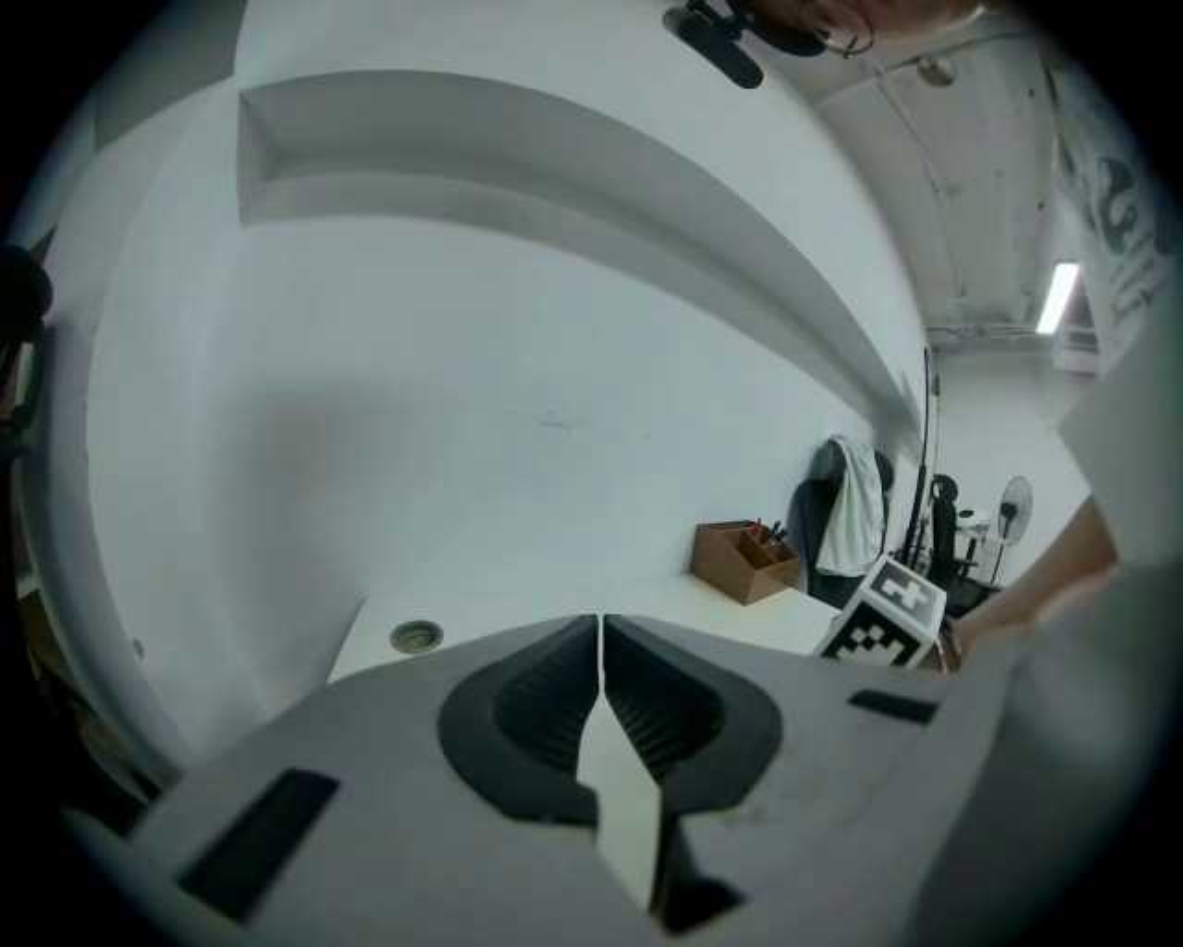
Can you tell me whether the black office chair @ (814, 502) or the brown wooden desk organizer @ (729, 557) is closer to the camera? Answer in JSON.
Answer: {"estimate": "brown wooden desk organizer"}
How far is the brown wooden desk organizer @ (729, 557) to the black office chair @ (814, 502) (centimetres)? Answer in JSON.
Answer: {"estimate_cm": 52.3}
